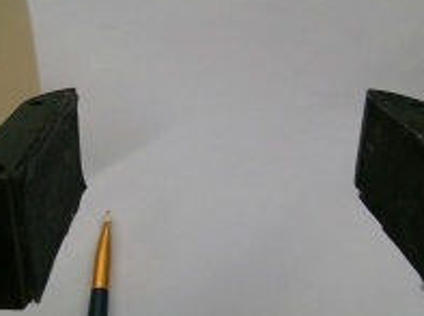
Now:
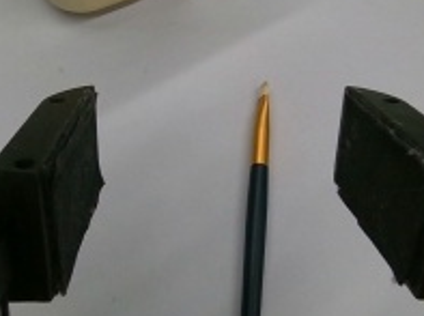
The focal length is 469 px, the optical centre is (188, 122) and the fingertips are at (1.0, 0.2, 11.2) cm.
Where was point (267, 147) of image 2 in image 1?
[108, 271]
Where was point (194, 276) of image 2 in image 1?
out of view
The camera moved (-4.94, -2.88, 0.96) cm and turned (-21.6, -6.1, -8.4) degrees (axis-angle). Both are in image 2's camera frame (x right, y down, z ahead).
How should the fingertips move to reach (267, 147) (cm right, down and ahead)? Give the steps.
Match in image 1: (108, 271)
Lens distortion: small
Without the rotation = (108, 271) rotated by (21.6, 6.1, 8.4) degrees = (154, 80)
Disparity in x = 154 - 267 = -113 px
Pixels from centre = 154 - 188 = -34 px
Depth = (focal length · move right - pixels from centre · move ahead) / disparity = (469 · (-4.94) - (-34) · 0.96) / (-113) = (-2316.86 - (-32.64)) / (-113) = -2284.22 / (-113) = 20.2 cm
Right of the camera = (x - centre x) · depth / focal length = (267 - 188) · 20.2 / 469 = 3.4 cm
Down from the camera = (y - centre y) · depth / focal length = (147 - 122) · 20.2 / 469 = 1.1 cm
Offset = (right, down, depth) - fingertips = (3.4, 1.1, 20.2) - (1.0, 0.2, 11.2) = (2.4, 0.9, 9.0) cm
Would closing now pinch that exact spot? no
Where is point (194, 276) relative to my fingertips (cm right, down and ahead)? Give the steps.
Match in image 1: out of view, so can't triangulate
Depth ≈ 17.3 cm
Right of the camera = (x - centre x) · depth / focal length = (194 - 188) · 17.3 / 469 = 0.2 cm
Down from the camera = (y - centre y) · depth / focal length = (276 - 122) · 17.3 / 469 = 5.7 cm
Offset = (right, down, depth) - fingertips = (0.2, 5.7, 17.3) - (1.0, 0.2, 11.2) = (-0.8, 5.5, 6.1) cm
Would closing now pinch that exact spot? no
